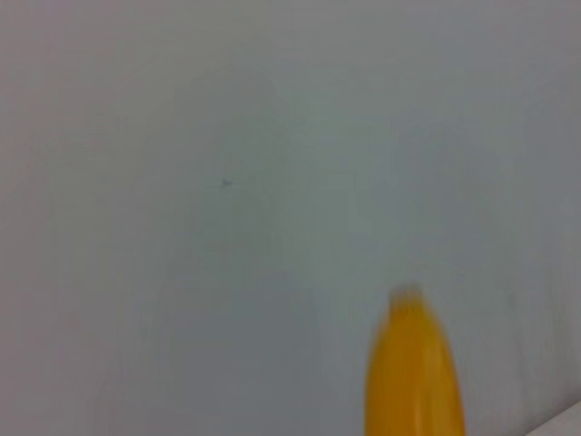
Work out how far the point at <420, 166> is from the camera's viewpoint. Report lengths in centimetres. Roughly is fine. About 39 cm from the camera.
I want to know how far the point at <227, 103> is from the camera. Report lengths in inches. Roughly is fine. 13 in, roughly.
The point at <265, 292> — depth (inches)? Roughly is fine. It's about 13 in away.
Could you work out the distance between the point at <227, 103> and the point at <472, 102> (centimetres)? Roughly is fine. About 19 cm apart.
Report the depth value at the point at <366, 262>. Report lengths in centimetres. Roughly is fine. 37 cm, roughly.
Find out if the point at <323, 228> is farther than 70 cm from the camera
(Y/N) N
